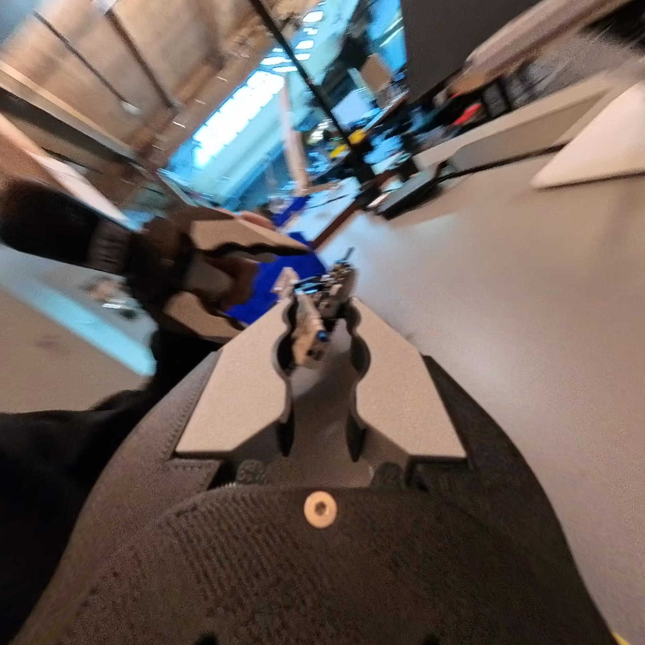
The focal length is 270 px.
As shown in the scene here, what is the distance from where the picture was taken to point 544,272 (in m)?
0.212

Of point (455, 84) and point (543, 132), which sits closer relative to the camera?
point (455, 84)

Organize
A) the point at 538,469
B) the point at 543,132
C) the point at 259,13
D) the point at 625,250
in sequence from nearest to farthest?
the point at 538,469 < the point at 625,250 < the point at 543,132 < the point at 259,13

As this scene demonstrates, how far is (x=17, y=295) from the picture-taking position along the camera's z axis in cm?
318.0

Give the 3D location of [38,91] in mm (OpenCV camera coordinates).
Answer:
(-2928, -2387, 2793)

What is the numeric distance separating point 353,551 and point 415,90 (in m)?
0.451

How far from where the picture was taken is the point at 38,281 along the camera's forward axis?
354.9 centimetres

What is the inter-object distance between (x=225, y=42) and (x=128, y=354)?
5627 millimetres

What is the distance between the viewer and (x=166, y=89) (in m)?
4.266

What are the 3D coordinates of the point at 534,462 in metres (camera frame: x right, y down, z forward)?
(0.108, 0.071, 0.138)

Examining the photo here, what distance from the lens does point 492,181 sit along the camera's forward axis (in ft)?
1.215

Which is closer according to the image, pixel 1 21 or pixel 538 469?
pixel 538 469

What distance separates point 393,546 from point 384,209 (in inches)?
22.46

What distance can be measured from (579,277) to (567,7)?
0.168m

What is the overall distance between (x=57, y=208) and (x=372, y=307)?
0.304 m

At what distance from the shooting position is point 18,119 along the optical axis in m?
3.042

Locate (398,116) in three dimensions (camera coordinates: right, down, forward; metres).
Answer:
(0.682, -1.840, 2.415)

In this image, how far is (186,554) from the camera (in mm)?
44

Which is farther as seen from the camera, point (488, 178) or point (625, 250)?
point (488, 178)

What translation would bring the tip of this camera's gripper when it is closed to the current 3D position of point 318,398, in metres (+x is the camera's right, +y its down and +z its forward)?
(-0.005, 0.100, 0.151)

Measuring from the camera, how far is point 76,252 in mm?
189

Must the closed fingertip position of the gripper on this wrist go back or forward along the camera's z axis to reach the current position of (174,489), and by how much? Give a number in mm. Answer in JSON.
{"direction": "back", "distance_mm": 97}

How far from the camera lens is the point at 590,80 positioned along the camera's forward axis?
37.5cm

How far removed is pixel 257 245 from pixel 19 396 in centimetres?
480.7

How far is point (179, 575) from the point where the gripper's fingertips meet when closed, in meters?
0.125

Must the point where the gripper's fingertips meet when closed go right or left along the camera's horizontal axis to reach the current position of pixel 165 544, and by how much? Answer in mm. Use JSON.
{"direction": "left", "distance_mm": 26}

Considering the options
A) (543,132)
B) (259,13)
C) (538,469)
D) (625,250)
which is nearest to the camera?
(538,469)
